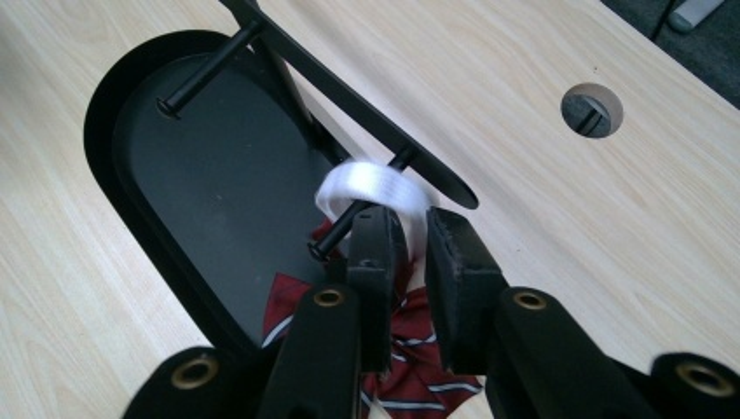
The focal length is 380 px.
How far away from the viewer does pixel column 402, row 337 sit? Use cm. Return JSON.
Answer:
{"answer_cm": 22.9}
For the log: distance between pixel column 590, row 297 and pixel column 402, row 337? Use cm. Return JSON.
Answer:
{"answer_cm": 14.8}
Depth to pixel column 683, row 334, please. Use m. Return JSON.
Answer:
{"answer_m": 0.265}
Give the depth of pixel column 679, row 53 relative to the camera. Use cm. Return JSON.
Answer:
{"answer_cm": 109.3}
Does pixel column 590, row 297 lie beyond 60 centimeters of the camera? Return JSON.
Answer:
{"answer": false}
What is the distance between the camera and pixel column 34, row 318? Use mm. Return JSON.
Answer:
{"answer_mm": 288}
